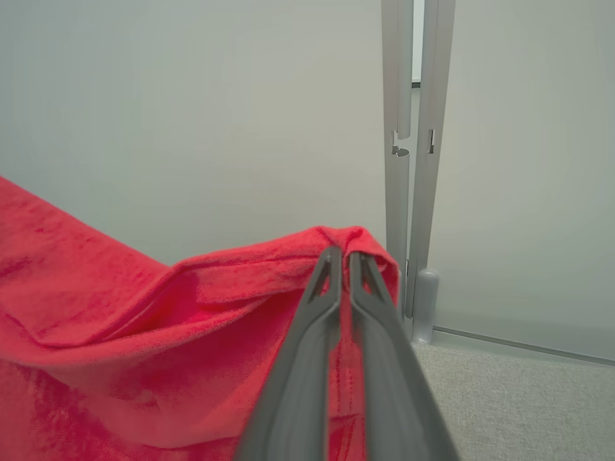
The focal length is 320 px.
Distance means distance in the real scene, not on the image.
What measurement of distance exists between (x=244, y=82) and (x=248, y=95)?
0.73 inches

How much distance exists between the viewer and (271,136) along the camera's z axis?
1.617ft

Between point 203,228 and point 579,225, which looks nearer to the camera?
point 579,225

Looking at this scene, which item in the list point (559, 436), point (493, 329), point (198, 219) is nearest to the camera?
point (559, 436)

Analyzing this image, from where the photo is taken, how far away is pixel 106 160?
0.631 metres

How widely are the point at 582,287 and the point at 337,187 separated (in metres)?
0.429

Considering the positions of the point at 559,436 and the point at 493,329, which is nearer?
the point at 559,436

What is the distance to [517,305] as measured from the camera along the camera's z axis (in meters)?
0.513

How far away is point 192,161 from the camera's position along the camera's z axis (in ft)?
1.867

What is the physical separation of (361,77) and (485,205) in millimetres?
256

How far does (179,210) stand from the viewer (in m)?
0.651

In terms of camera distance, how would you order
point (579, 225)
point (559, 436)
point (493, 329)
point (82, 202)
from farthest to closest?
point (82, 202), point (493, 329), point (579, 225), point (559, 436)

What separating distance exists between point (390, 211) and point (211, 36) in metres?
0.354

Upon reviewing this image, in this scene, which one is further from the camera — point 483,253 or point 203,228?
point 203,228

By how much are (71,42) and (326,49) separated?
0.408 meters

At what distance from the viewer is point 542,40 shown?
31.6cm

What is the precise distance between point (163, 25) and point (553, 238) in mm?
638

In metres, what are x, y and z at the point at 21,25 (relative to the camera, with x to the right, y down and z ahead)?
(-0.453, -0.325, 0.506)

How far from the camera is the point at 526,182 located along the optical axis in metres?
0.410

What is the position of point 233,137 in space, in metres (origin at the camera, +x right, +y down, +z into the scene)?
(-0.117, -0.148, 0.517)

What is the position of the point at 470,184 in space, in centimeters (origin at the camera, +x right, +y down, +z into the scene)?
(23.5, -6.7, 43.7)

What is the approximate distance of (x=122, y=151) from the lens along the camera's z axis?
60.5 cm

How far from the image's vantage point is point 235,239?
0.648 metres
